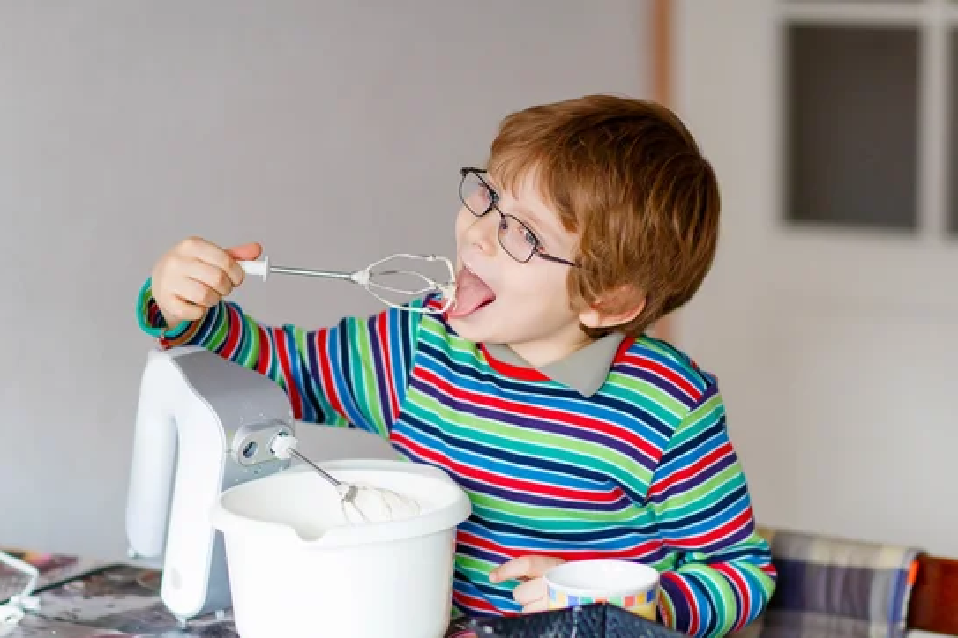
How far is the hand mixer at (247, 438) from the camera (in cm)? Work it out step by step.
Edges: (404, 255), (180, 620)
Actual size ≈ 33.9 cm
Apparent size = √((404 − 180)² + (620 − 255)²) = 428 px
Focal length ≈ 2330 px
Depth = focal length × actual size ÷ apparent size = 2330 × 33.9 ÷ 428 = 184.5 cm
